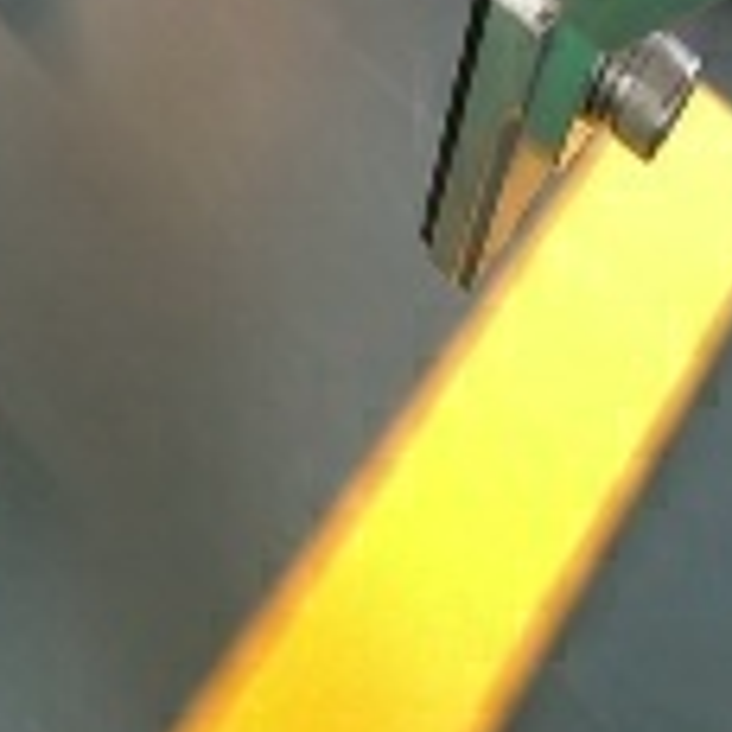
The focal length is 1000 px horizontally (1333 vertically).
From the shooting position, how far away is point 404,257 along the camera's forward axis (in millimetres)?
265

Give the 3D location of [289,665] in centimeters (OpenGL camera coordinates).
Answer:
(-1.4, -4.0, -18.6)

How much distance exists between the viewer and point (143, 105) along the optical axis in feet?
0.89

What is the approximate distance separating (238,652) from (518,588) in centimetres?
6.3

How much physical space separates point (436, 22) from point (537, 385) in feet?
0.38

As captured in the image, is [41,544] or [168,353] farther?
[168,353]

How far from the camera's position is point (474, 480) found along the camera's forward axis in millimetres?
205

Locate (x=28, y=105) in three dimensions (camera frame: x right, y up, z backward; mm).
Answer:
(-94, 54, -265)

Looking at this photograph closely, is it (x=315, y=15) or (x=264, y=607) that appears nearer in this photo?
(x=264, y=607)

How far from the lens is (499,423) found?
0.690 ft

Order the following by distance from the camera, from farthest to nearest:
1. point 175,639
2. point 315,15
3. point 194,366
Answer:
point 315,15, point 194,366, point 175,639

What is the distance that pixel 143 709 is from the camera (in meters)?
0.21

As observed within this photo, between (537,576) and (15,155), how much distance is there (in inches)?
6.16

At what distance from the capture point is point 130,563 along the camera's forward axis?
22.5 centimetres

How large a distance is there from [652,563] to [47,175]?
166 mm

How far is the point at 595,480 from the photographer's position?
209 millimetres

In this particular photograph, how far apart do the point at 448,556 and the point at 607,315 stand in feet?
0.18

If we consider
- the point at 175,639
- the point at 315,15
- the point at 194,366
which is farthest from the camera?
the point at 315,15

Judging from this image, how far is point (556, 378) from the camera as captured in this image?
0.22 meters

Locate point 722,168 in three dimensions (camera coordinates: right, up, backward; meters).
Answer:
(0.081, 0.035, -0.242)

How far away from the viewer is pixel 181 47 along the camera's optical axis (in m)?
0.28

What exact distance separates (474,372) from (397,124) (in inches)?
3.36

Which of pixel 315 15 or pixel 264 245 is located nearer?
pixel 264 245
